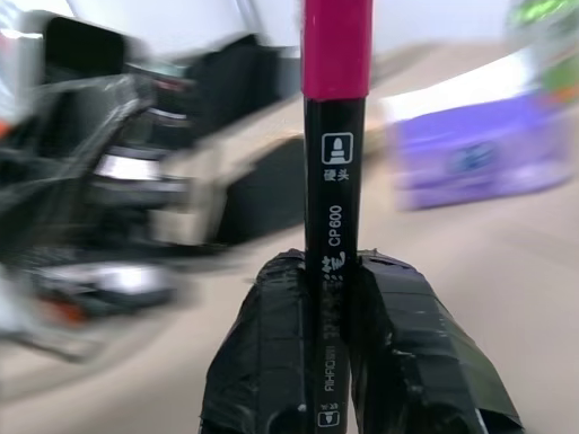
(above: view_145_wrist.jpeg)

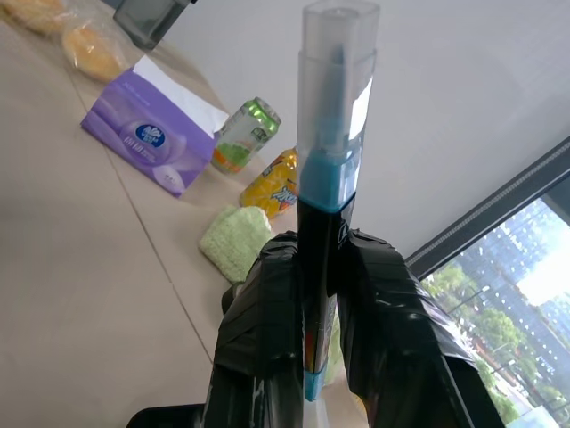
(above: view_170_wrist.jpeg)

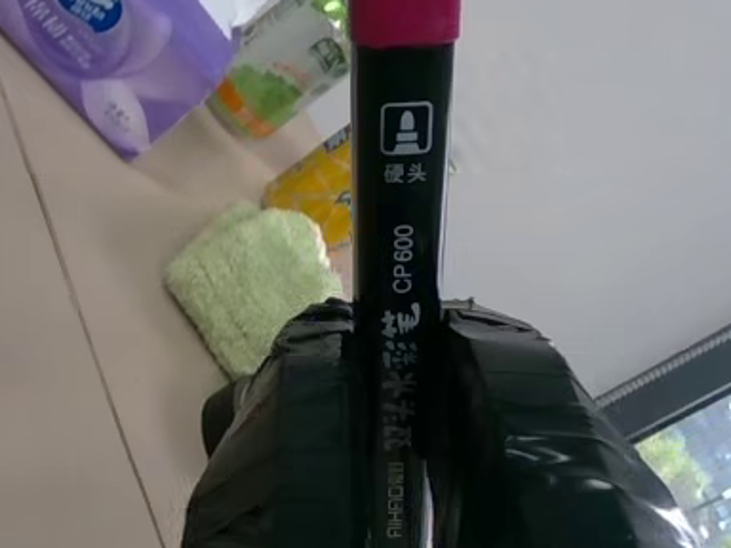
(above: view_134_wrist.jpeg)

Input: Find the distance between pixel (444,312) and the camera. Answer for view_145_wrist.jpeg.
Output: 7.0cm
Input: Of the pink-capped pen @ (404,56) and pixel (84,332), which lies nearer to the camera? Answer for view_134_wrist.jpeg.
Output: The pink-capped pen @ (404,56)
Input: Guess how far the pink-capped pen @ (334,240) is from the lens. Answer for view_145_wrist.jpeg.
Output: 8.2cm
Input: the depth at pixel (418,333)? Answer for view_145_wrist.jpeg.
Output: 6.4cm
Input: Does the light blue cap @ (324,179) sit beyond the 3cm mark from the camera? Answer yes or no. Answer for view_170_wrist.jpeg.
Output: Yes
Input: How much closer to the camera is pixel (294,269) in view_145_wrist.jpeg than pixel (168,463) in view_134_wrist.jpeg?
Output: 16.7cm
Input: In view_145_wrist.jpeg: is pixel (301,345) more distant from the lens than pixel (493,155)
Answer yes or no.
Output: No
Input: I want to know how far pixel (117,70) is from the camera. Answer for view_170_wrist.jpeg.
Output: 40.8cm
